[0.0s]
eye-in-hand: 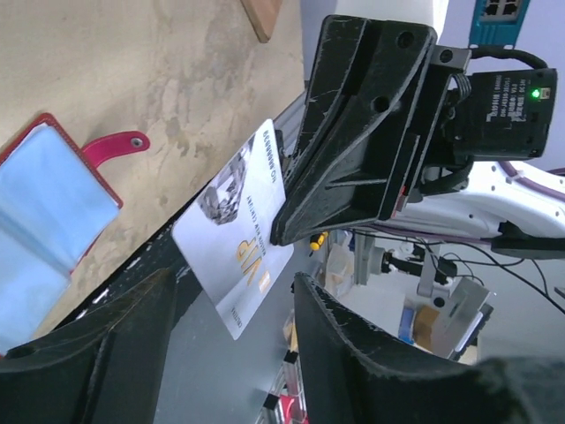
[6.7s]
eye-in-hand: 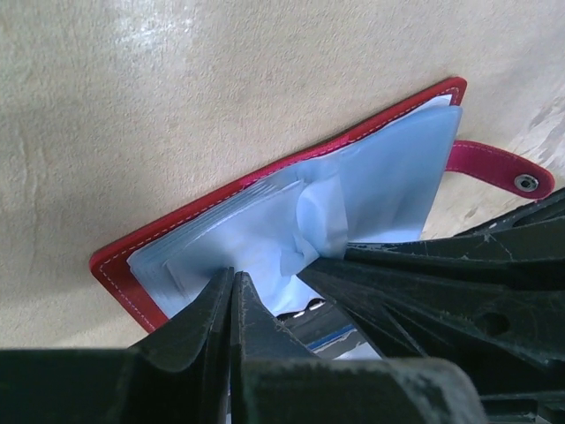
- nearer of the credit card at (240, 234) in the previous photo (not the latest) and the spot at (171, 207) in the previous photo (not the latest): credit card at (240, 234) in the previous photo (not the latest)
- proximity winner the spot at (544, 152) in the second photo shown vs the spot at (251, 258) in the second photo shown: spot at (251, 258) in the second photo shown
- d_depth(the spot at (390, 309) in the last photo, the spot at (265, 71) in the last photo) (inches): 1.5
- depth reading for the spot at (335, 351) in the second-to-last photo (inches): 3.0
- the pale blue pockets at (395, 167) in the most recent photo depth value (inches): 6.5
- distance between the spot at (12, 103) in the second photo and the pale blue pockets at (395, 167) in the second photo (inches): 5.5
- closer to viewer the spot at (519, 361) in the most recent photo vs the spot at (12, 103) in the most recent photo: spot at (12, 103) in the most recent photo
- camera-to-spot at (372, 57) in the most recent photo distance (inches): 5.0
